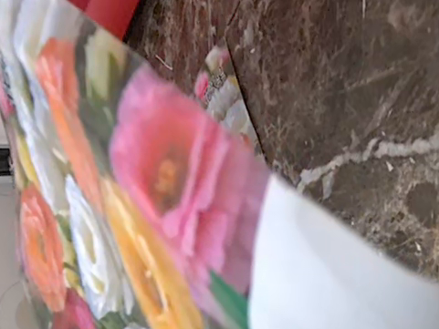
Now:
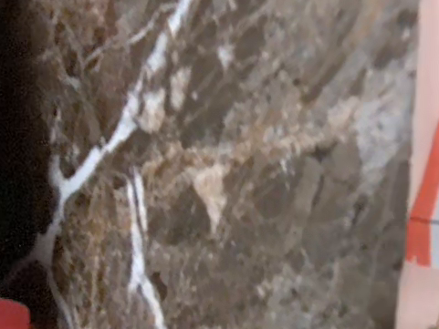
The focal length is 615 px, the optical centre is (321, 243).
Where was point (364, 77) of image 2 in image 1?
out of view
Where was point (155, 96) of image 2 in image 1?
out of view
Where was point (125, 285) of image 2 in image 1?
out of view
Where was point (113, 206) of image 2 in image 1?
out of view
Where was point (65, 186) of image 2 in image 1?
out of view
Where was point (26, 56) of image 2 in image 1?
out of view
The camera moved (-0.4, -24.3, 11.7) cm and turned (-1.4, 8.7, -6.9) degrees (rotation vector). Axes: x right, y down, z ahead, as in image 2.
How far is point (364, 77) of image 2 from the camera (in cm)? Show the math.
Match in image 1: out of view, so can't triangulate
Estimated depth ≈ 11.3 cm
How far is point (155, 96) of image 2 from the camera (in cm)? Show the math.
Match in image 1: out of view, so can't triangulate
Estimated depth ≈ 16.6 cm
